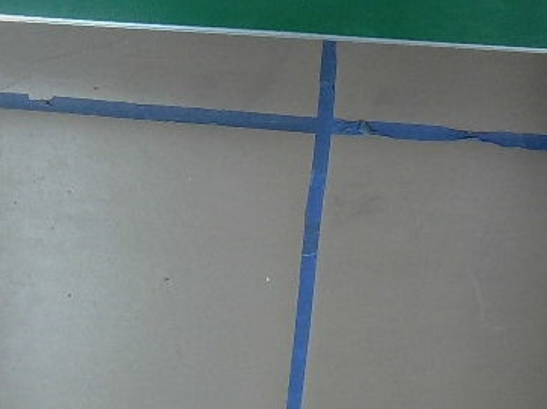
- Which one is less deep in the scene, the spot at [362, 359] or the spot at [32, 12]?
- the spot at [32, 12]
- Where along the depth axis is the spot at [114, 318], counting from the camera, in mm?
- 471 mm
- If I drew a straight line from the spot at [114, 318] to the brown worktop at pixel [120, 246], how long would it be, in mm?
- 51 mm
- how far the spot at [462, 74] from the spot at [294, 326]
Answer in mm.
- 193 mm
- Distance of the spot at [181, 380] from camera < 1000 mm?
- yes
